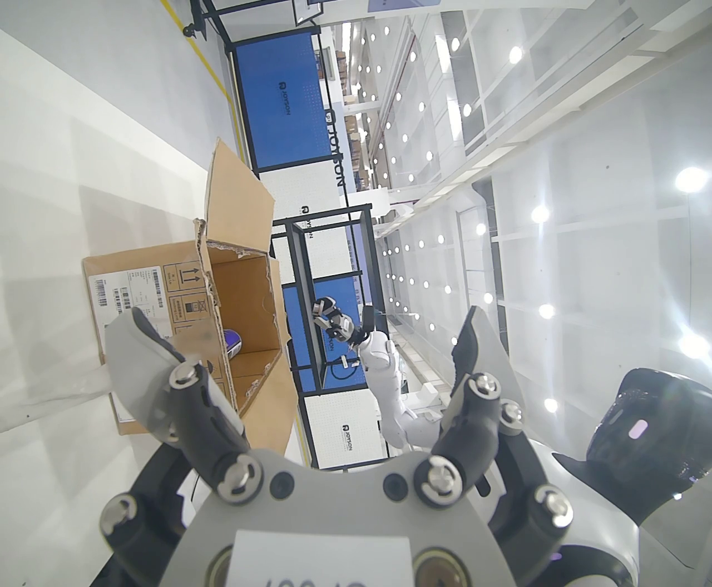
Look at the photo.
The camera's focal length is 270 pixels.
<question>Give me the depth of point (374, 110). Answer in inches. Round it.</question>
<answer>~220 in</answer>
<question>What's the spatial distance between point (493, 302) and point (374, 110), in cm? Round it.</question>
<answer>~470 cm</answer>
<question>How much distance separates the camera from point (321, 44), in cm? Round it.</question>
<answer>~301 cm</answer>
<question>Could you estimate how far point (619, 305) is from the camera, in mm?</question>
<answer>~3343 mm</answer>
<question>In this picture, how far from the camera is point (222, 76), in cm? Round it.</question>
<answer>~275 cm</answer>
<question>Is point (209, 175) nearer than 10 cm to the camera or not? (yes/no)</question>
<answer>No</answer>
